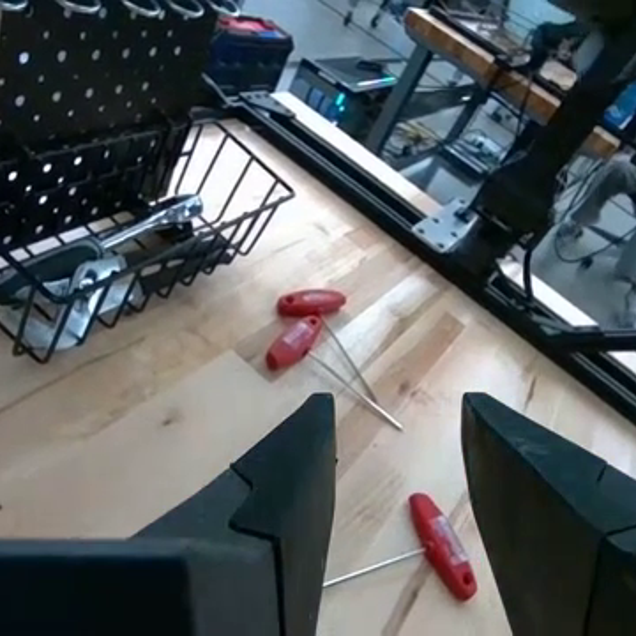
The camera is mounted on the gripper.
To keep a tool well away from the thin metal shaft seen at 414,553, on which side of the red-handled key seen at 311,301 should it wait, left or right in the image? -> Left
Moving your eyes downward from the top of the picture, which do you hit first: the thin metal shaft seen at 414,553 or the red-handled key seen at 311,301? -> The red-handled key
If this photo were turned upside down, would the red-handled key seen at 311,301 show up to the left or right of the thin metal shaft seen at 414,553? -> Right
